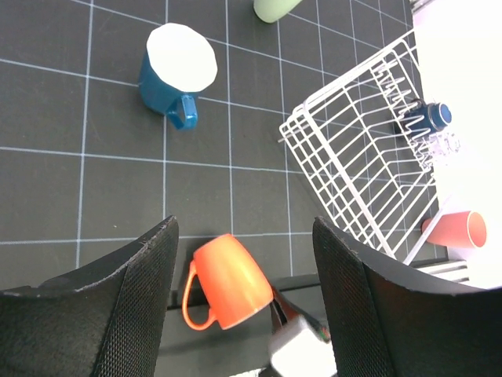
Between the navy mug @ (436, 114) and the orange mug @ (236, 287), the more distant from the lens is the navy mug.
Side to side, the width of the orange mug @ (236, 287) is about 12 cm.
